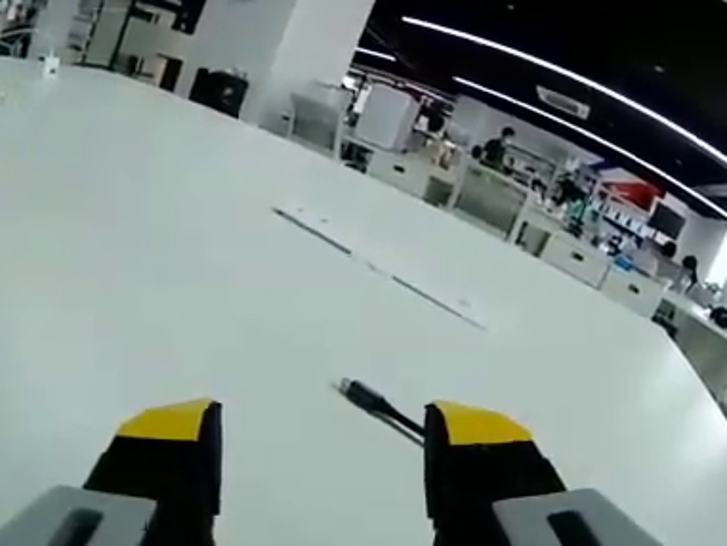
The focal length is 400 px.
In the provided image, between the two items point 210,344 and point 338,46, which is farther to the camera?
point 338,46

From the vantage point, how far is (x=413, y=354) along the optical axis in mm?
308

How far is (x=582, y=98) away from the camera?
4.273 m

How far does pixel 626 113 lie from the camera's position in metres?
4.108

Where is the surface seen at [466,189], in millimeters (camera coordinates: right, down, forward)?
(594, -461, 2214)

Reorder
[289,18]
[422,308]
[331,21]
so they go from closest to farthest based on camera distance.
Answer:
[422,308] → [289,18] → [331,21]

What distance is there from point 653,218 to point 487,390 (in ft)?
16.864

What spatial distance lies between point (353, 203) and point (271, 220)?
0.277 m

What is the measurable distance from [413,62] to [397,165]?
2.966 metres

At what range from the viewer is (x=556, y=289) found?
0.726 metres

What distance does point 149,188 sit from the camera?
0.398m

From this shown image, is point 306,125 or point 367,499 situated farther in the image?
point 306,125

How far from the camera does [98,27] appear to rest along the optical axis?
4572mm

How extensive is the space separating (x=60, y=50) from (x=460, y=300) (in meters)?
7.449

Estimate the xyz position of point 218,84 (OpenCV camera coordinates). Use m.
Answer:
(-1.049, -1.372, 2.583)

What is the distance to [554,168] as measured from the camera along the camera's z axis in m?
4.521

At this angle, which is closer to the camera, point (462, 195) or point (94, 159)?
point (94, 159)

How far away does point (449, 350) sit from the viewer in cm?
33.7

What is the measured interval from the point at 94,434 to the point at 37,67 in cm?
151.3

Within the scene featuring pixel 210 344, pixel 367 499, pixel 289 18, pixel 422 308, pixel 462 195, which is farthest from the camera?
pixel 289 18

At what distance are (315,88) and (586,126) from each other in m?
3.669

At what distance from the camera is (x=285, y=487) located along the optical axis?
15.4 cm

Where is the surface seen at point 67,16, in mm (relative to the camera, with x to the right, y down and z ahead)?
(-4804, -4147, 4248)
